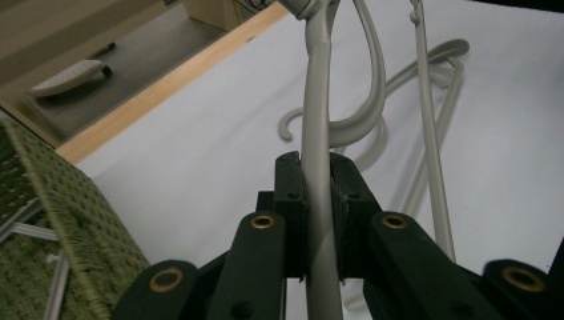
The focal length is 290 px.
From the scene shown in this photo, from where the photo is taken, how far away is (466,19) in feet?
1.492

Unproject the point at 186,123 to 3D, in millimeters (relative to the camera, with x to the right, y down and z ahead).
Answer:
(-139, -53, 418)

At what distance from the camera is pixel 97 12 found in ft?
3.905

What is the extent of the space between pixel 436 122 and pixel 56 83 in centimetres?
187.3

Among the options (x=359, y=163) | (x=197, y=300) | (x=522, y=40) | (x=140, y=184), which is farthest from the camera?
(x=522, y=40)

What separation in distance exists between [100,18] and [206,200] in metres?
1.284

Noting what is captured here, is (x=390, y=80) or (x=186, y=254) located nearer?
(x=186, y=254)

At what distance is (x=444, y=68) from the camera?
14.70 inches

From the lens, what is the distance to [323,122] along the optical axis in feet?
0.347

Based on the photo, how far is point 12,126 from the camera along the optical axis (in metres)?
0.284

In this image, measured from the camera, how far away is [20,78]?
1.114 metres

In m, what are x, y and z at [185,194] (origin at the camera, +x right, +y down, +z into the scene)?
(-0.115, 0.040, 0.341)

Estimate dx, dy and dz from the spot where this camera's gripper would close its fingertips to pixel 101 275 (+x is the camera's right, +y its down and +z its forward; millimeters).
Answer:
(-126, 66, 70)

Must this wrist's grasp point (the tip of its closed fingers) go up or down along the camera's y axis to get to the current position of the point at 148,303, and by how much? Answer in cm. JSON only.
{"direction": "down", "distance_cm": 1.9}

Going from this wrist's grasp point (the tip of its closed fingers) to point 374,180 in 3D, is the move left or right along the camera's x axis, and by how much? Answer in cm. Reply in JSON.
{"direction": "right", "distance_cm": 8.9}

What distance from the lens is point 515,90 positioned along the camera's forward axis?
1.149 feet

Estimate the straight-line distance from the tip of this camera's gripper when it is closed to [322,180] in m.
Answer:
0.021

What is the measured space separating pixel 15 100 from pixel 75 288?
1.354m

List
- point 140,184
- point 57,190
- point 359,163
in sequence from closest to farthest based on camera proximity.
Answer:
point 57,190 < point 359,163 < point 140,184

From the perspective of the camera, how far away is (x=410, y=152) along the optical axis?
0.324 metres

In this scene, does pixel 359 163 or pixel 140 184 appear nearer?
pixel 359 163

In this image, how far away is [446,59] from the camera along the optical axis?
0.405 meters

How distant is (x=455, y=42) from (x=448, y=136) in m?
0.156

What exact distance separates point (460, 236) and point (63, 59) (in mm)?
1494

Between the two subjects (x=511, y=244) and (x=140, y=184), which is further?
(x=140, y=184)

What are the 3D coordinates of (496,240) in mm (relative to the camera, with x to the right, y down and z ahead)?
(189, 71, 252)

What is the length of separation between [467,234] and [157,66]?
1.785 m
